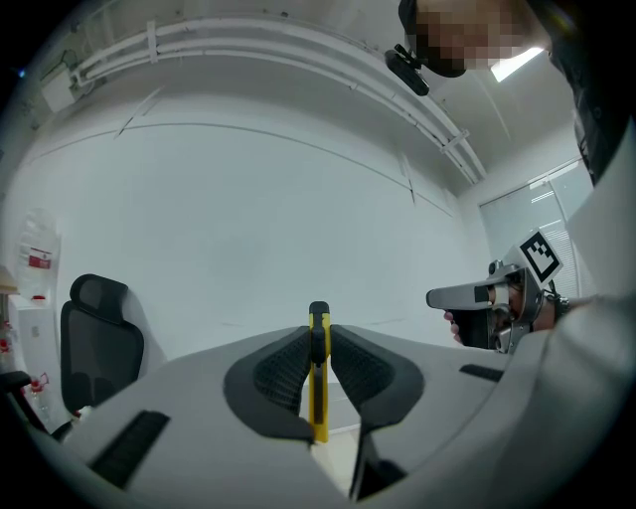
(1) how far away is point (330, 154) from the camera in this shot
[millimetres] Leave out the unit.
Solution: 905
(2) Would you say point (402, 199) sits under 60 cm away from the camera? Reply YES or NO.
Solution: NO
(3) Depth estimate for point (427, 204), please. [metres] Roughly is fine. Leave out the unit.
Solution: 1.27
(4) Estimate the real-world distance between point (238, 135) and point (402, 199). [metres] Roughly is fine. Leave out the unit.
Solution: 1.27
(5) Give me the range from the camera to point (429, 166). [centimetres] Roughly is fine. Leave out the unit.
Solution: 162
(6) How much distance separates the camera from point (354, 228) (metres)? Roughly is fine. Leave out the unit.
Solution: 0.83
